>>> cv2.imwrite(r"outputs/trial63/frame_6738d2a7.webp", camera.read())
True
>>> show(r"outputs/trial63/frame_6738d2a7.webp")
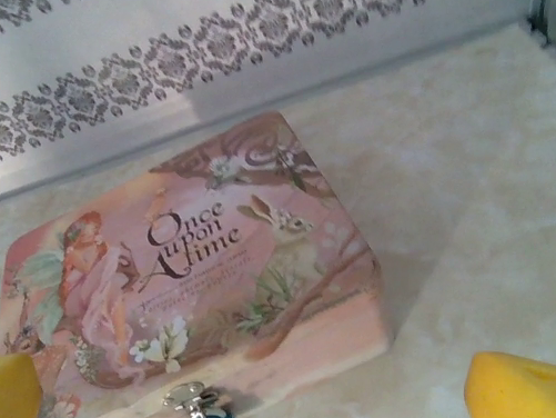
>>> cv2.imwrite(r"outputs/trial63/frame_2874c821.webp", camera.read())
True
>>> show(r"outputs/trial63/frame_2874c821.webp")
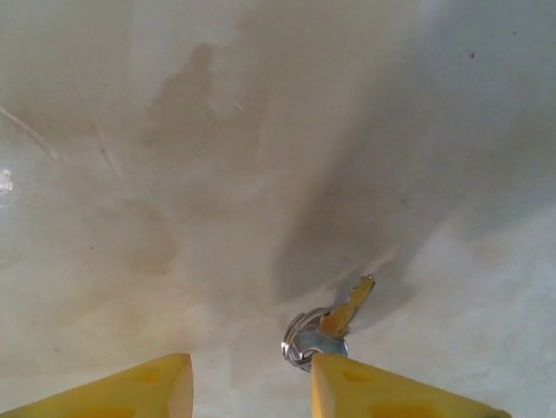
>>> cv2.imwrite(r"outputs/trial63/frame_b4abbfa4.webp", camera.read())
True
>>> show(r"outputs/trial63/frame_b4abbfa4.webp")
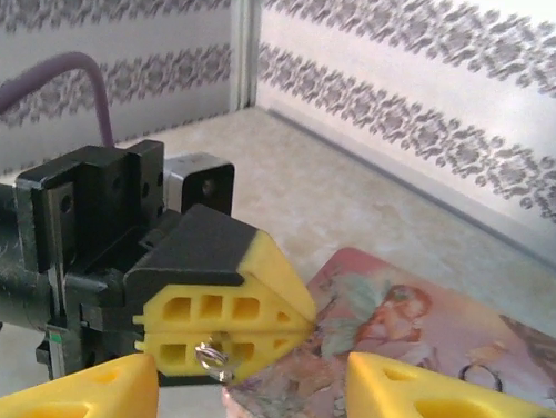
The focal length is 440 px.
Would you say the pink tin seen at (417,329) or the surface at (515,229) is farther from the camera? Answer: The surface at (515,229)
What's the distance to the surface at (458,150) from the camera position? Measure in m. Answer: About 0.594 m
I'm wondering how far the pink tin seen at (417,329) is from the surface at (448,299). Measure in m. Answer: About 0.044 m
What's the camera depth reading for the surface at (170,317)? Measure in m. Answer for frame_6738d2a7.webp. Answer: About 0.248 m
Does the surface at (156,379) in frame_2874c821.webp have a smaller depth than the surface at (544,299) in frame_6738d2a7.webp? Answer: Yes
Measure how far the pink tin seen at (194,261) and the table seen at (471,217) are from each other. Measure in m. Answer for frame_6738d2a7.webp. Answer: About 0.204 m
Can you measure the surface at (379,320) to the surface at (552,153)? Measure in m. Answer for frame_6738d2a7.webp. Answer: About 0.205 m
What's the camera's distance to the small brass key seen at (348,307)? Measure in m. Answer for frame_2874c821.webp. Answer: About 0.104 m
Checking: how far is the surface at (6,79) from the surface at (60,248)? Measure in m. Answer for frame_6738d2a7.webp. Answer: About 0.273 m
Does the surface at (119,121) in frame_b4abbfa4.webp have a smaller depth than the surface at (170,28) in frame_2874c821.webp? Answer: No
